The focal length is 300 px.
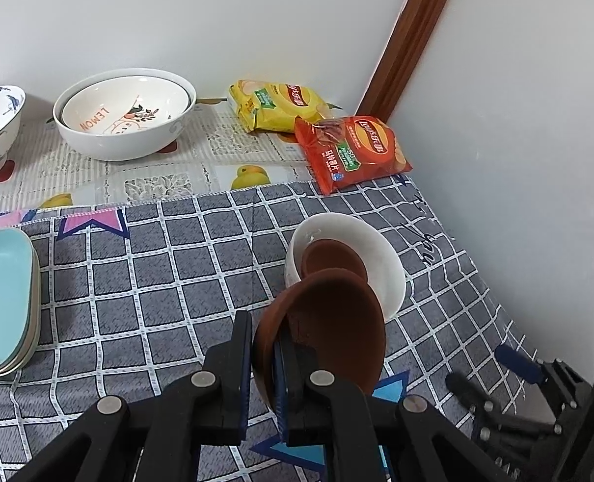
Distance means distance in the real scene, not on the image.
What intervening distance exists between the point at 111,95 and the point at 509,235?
717mm

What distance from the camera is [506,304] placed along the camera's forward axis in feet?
1.589

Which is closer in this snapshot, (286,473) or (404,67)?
(286,473)

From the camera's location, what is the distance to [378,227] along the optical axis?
0.398 m

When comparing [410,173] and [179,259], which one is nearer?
[179,259]

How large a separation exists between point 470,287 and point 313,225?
0.275 m

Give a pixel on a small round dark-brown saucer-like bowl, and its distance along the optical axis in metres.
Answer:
(333, 335), 0.141 metres

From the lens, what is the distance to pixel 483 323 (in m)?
0.357

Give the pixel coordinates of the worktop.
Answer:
(176,276)

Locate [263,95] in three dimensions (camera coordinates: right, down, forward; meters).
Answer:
(-0.046, -0.224, 0.425)

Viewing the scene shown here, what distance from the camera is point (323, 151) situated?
393mm

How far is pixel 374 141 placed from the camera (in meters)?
0.434

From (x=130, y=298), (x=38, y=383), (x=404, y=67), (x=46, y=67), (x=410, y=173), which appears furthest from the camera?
(x=410, y=173)

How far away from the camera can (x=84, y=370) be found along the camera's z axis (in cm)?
18.0

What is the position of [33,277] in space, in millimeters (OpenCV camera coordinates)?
(-210, 29, 173)

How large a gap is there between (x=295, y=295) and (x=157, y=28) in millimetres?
460

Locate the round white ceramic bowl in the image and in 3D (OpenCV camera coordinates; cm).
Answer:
[377, 261], at (8.6, 2.1, 31.1)

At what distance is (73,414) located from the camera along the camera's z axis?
6.14 inches

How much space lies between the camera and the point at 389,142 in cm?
45.1

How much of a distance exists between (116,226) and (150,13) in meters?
0.328
